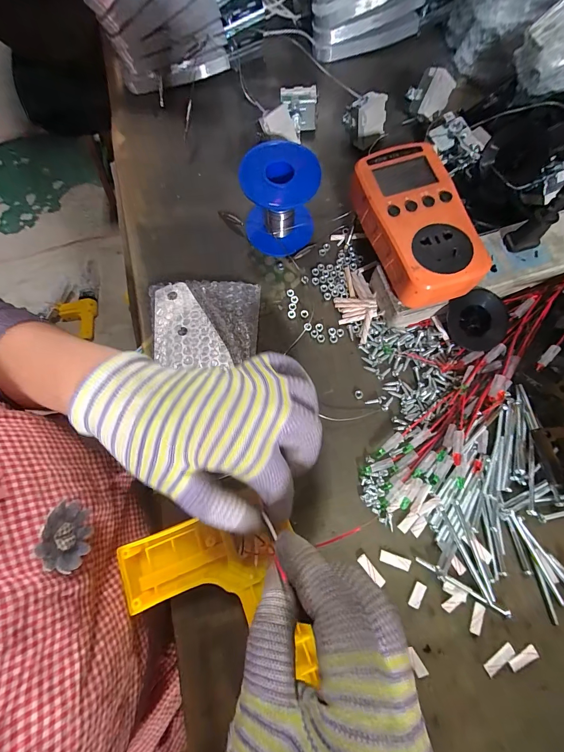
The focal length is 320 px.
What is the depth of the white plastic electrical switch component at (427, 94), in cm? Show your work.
Opposite edges: (449, 72), (411, 116)
Physical size: about 5.8 cm
Size in the image = sqrt((449 - 411)^2 + (116 - 72)^2) = 58 px
Depth = focal length * physical size / size in the image = 320 * 5.8 / 58 = 32.0 cm
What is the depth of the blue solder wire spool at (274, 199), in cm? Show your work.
Opposite edges: (280, 140), (280, 258)
Physical size: about 10.5 cm
Size in the image = 258 - 140 = 118 px
Depth = focal length * physical size / size in the image = 320 * 10.5 / 118 = 28.5 cm
